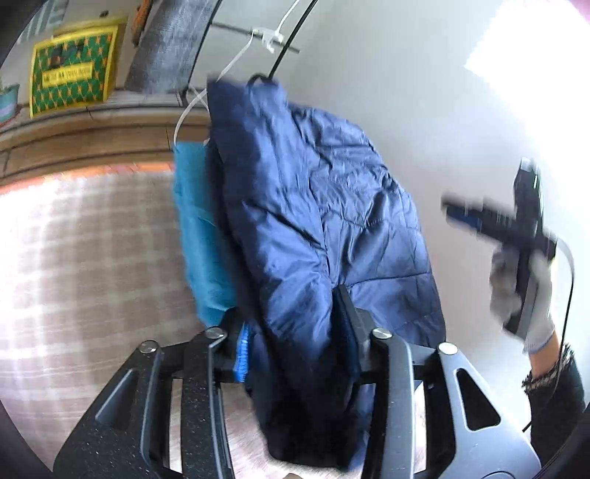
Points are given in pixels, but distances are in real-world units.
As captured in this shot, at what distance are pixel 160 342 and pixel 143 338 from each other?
16 millimetres

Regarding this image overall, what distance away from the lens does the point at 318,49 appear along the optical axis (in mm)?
989

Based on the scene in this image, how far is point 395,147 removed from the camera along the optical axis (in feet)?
2.671

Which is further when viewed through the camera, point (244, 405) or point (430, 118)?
point (430, 118)

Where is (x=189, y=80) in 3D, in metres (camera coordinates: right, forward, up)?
(-0.349, 0.557, 0.504)

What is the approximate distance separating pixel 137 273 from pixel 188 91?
0.832 meters

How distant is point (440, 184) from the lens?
69.9 cm

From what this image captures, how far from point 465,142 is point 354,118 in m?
0.521

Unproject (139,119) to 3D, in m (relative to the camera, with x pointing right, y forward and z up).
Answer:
(-0.733, 0.771, 0.531)

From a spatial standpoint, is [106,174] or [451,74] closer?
[106,174]

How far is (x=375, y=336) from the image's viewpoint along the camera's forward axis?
73 mm

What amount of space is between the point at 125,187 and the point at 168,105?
57.0cm

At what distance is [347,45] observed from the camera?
0.848 m

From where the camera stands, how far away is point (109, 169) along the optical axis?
0.235m

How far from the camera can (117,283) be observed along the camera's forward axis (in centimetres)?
16.1

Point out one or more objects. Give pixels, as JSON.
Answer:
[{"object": "yellow-framed green patterned crate", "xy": [70, 70]}]

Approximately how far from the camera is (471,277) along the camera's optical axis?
0.632 meters

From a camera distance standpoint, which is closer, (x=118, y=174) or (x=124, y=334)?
(x=124, y=334)
